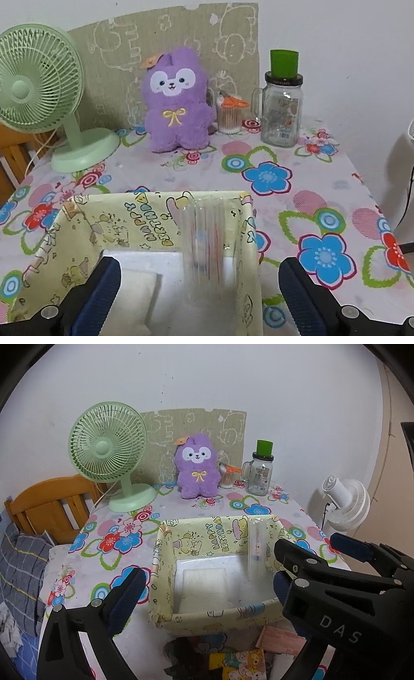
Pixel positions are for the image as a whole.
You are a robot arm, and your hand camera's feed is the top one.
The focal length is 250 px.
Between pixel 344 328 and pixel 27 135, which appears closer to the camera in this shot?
pixel 344 328

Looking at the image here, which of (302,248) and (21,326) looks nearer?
(21,326)

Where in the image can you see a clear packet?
(207, 237)

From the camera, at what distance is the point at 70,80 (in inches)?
14.21

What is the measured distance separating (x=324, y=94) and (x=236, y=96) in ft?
0.722

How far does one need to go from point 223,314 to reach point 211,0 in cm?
55.4

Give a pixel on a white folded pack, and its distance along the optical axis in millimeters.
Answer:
[131,302], 210 millimeters

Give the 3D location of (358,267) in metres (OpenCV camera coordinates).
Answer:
(0.189, 0.117, 0.251)

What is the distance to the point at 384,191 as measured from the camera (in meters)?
0.717

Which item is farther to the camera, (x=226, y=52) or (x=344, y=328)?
(x=226, y=52)

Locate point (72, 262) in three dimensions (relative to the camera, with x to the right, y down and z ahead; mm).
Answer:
(-143, 97, 225)

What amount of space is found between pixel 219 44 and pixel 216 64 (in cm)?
4.9

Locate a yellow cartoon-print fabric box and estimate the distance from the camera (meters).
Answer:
(70, 241), 0.231 meters

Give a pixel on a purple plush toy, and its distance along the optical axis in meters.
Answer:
(176, 107), 0.465 meters

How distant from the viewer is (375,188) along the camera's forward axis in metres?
0.713

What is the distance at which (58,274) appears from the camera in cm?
19.9

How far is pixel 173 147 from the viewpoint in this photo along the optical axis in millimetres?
494

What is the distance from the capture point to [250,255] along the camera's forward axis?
0.579 ft

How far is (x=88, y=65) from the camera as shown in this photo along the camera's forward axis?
0.528m

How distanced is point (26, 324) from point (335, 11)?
26.36 inches

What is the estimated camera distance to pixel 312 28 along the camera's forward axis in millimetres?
470
